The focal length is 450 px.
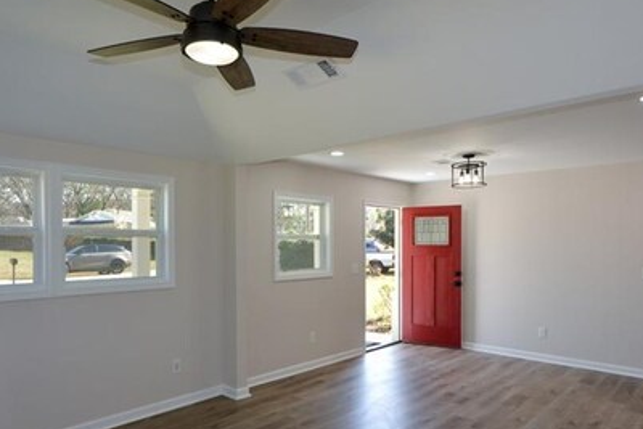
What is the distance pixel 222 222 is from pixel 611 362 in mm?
4703

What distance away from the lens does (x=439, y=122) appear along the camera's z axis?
2.91 meters

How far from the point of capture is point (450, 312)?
21.0 feet

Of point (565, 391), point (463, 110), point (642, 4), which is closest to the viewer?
point (642, 4)

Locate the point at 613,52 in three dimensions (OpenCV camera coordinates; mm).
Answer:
(1377, -758, 2156)

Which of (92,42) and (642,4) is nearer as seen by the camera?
(642,4)

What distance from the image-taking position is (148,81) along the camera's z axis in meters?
3.32

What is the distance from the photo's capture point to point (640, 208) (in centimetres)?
503

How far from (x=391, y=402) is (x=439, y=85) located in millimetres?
2969

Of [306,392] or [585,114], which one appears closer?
[585,114]

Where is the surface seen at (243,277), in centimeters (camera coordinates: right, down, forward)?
(-78, 64, 457)

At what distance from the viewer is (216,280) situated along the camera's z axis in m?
4.58

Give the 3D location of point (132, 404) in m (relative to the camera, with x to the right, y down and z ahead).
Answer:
(-1.63, 1.65, 3.88)

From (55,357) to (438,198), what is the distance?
521cm

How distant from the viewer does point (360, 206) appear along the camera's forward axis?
245 inches

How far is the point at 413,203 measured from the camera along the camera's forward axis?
706 cm

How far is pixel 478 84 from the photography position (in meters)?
2.59

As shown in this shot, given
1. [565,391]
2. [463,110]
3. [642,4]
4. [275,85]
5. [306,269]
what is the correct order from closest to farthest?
1. [642,4]
2. [463,110]
3. [275,85]
4. [565,391]
5. [306,269]

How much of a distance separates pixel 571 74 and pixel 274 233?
3.49m

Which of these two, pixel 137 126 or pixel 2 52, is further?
pixel 137 126

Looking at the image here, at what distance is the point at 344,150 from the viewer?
4.63m

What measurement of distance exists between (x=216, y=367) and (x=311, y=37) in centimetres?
357

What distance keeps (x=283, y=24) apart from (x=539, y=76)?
4.54 ft
